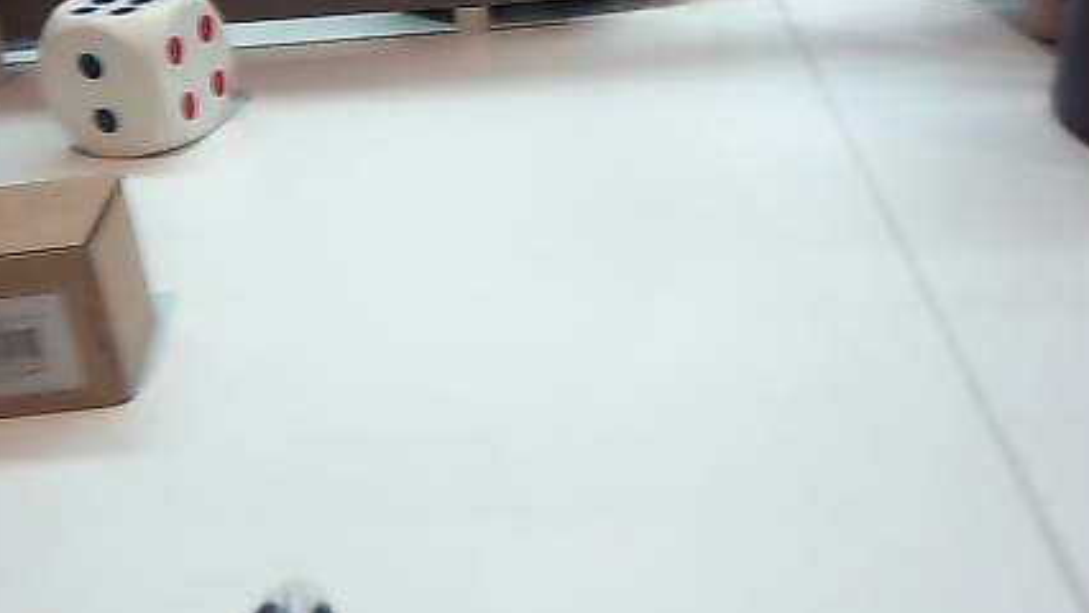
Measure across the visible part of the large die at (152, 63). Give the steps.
Actual size ≈ 10.6 cm
Edge pixels: (45, 88), (229, 47)
Size in the image = √((229 - 45)² + (88 - 47)²) = 189 px
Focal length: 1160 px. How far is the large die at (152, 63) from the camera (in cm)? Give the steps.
Distance from the camera = focal length · actual size / size in the image = 1160 · 10.6 / 189 = 65.1 cm
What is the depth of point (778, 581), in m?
0.321
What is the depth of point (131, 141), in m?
0.651
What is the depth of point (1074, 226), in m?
0.474
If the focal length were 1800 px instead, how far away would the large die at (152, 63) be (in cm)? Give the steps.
Distance from the camera = focal length · actual size / size in the image = 1800 · 10.6 / 189 = 101.0 cm
